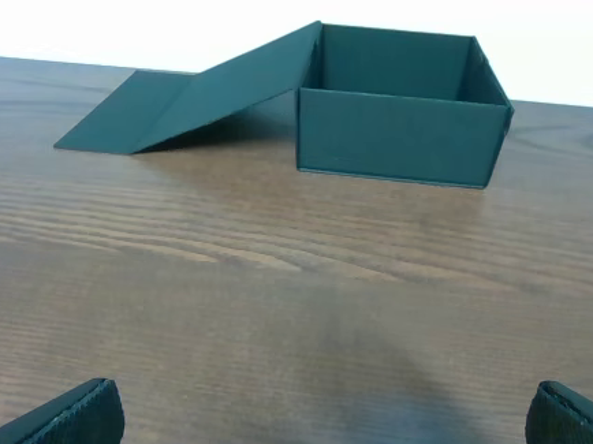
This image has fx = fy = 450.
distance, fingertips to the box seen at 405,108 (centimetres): 33
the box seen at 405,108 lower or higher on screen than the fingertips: higher
